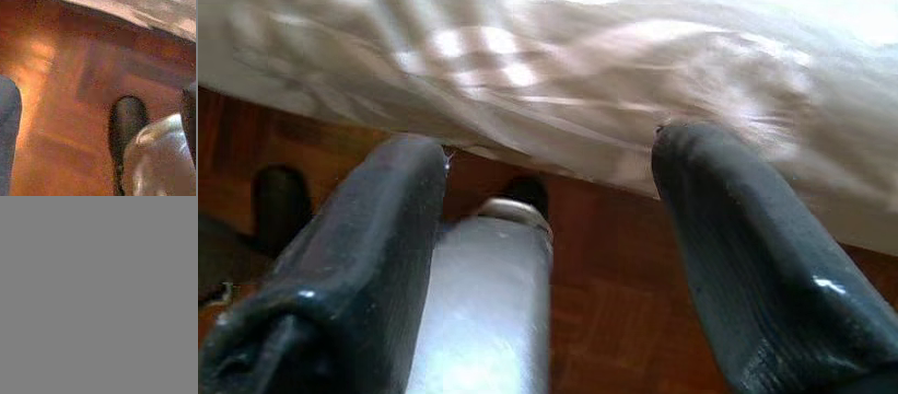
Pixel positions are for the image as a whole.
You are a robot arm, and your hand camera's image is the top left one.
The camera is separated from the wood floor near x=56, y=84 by 67.7 centimeters.
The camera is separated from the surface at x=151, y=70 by 65.8 centimeters.
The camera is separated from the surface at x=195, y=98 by 9.6 centimeters.
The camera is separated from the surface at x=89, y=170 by 68.2 centimeters.
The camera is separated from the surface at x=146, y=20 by 42.6 centimeters.
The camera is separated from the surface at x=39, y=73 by 67.5 centimeters.
